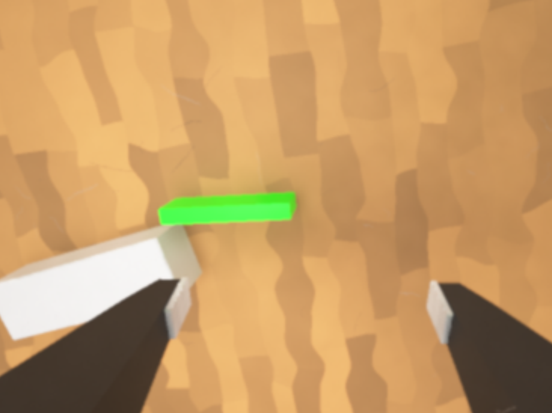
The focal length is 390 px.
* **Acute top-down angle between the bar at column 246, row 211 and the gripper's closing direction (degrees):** 5
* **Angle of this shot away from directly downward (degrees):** 20
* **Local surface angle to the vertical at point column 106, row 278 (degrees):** 90
